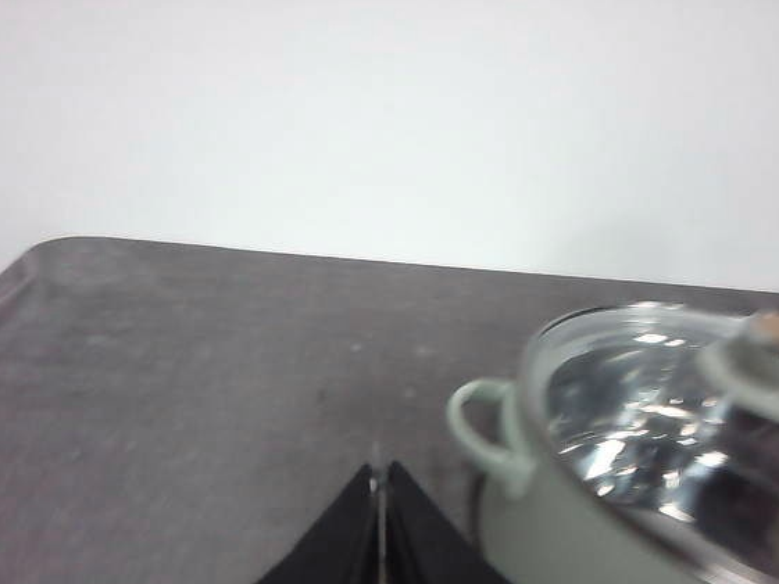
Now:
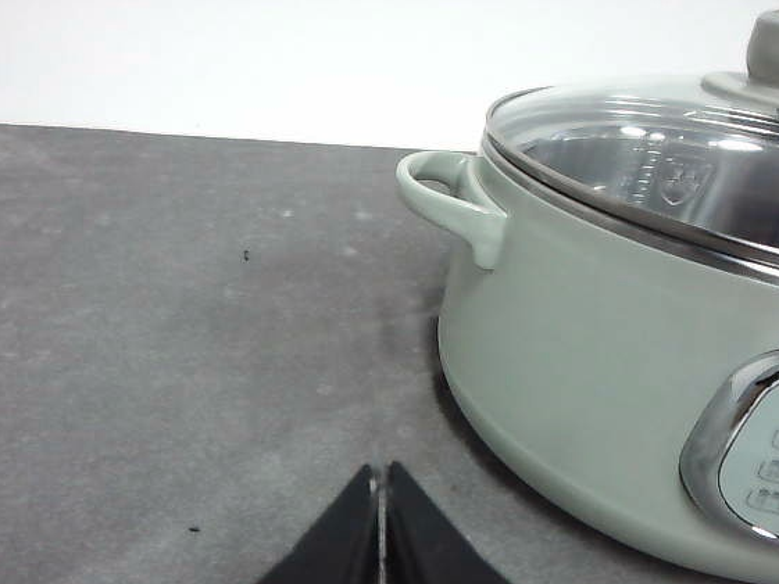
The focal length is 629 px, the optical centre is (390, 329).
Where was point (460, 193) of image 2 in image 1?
[499, 422]
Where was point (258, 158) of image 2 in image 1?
[334, 280]
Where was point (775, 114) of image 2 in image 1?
[752, 408]
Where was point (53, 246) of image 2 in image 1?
[165, 381]
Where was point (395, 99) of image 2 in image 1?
[457, 227]
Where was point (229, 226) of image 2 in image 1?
[307, 362]
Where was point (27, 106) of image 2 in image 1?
[141, 224]
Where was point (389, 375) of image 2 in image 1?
hidden
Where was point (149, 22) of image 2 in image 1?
[249, 162]
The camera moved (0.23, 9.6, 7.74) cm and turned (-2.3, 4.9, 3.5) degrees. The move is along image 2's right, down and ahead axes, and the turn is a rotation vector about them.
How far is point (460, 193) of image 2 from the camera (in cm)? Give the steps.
In image 1: (499, 422)
Lens distortion: small
Corrected for the turn = (499, 422) rotated by (2.3, -4.9, -3.5) degrees = (448, 390)
Disparity in y = 390 - 193 = 197 px
Pixels from centre = 390 - 329 = 61 px
Depth = (focal length * move down - pixels from centre * move ahead) / disparity = (629 * 9.6 - 61 * 7.74) / 197 = (6038.4 - 472.14) / 197 = 5566.26 / 197 = 28.3 cm
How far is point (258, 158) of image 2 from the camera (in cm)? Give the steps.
In image 1: (334, 280)
Lens distortion: small
Corrected for the turn = (334, 280) rotated by (2.3, -4.9, -3.5) degrees = (275, 259)
Disparity in y = 259 - 158 = 101 px
Pixels from centre = 259 - 329 = -70 px
Depth = (focal length * move down - pixels from centre * move ahead) / disparity = (629 * 9.6 - (-70) * 7.74) / 101 = (6038.4 - (-541.8)) / 101 = 6580.2 / 101 = 65.2 cm
